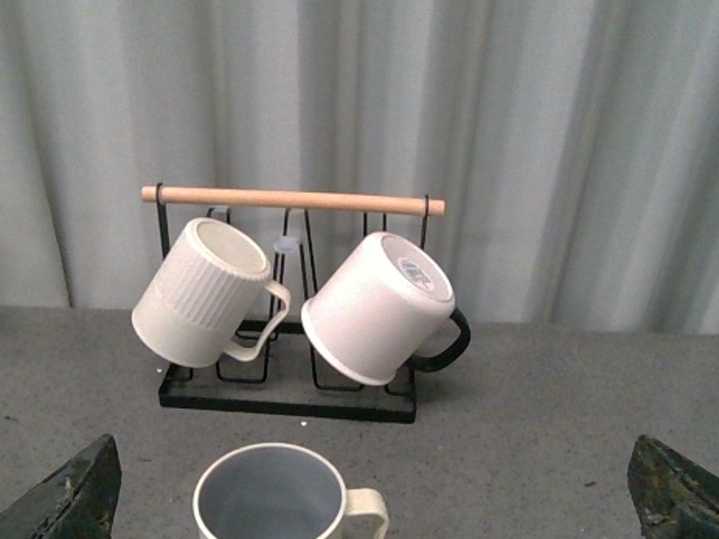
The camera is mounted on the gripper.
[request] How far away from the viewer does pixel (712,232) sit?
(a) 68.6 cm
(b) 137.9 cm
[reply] (a)
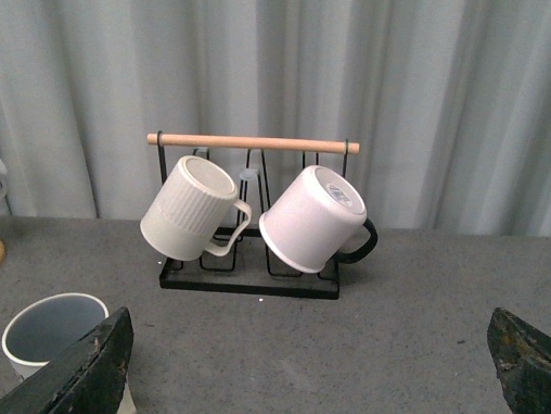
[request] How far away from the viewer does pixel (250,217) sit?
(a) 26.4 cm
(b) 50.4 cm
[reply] (b)
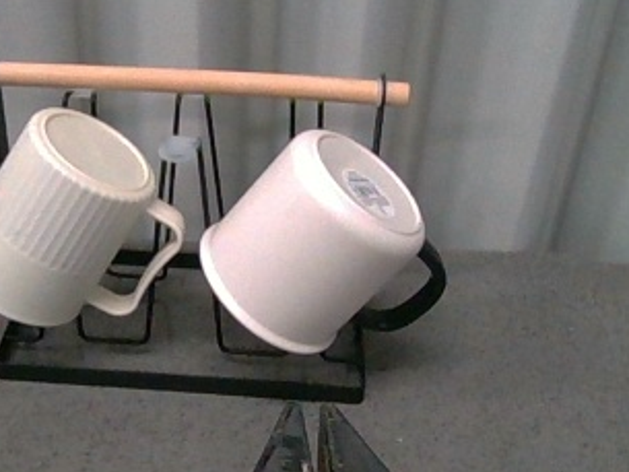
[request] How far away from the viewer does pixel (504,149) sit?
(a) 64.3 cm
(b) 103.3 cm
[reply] (a)
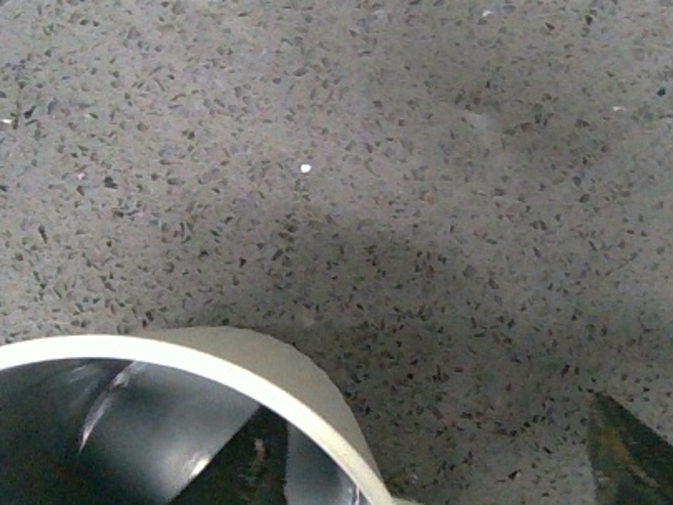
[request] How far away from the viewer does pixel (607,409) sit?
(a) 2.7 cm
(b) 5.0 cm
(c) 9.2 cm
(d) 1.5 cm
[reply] (c)
